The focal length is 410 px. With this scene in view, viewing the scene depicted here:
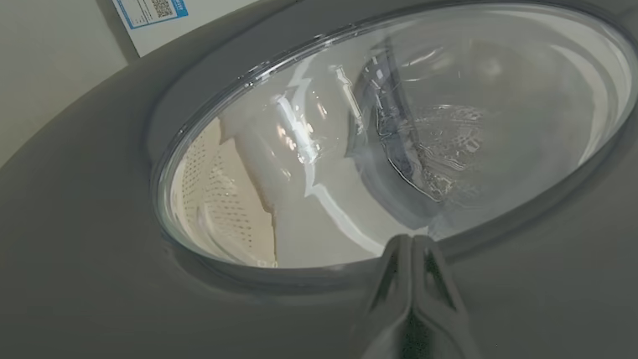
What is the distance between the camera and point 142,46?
0.618 metres

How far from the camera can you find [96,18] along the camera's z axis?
0.620m

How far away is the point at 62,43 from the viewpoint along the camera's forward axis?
0.577m

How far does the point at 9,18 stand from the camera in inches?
20.86

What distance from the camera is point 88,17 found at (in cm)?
61.1

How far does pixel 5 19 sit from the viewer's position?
20.75 inches

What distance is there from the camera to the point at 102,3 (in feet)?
2.059

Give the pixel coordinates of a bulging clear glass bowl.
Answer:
(403, 129)

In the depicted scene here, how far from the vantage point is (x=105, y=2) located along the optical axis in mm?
630
